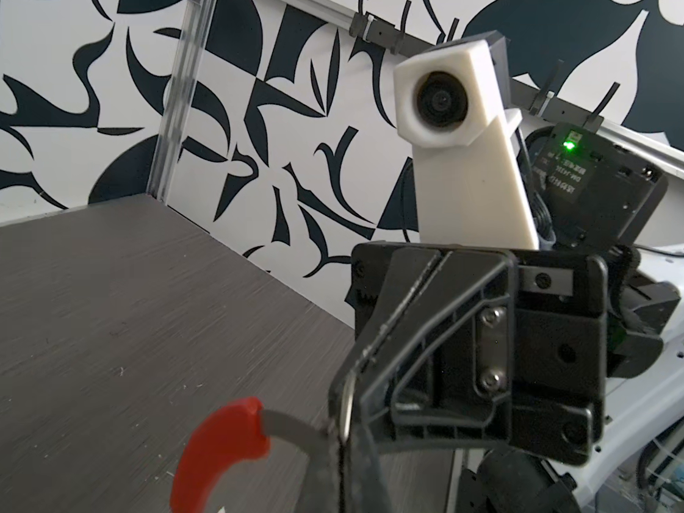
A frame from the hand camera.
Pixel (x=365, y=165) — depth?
About 28.6 inches.

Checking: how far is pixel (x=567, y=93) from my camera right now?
Looks like 23.1 inches.

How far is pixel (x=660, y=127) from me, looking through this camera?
Pixel (x=660, y=127) sits about 22.1 inches away.

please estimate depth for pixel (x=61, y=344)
19.1 inches.

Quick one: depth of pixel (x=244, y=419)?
About 5.0 inches.

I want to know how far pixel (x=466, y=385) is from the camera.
It's about 5.6 inches away.

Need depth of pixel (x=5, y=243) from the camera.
About 22.8 inches.

